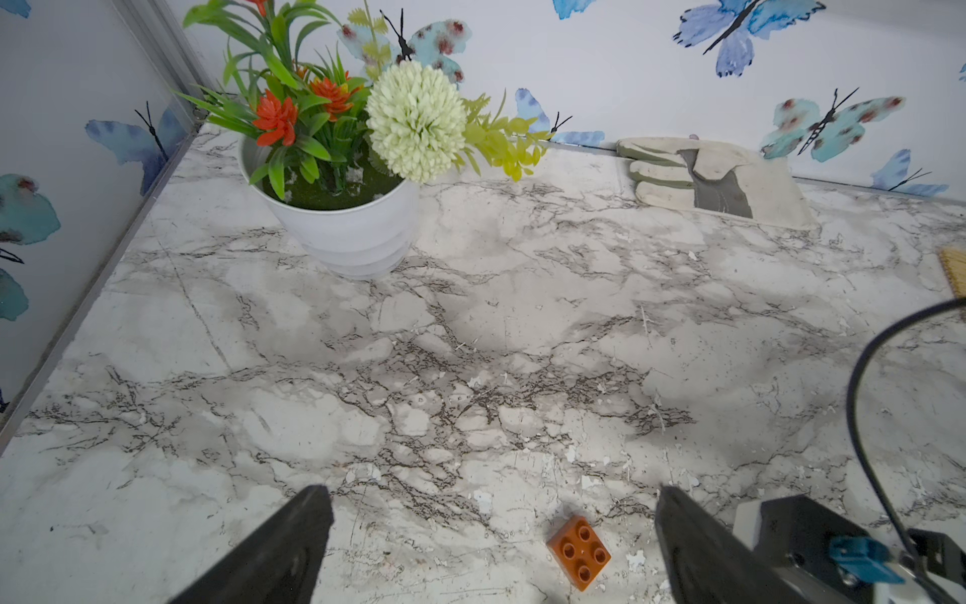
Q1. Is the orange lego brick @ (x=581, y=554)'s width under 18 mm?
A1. No

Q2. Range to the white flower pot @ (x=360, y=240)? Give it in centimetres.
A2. 25.9 cm

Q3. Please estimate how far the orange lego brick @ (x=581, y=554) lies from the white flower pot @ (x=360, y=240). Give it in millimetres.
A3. 270 mm

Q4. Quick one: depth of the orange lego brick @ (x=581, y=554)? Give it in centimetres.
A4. 24.2 cm

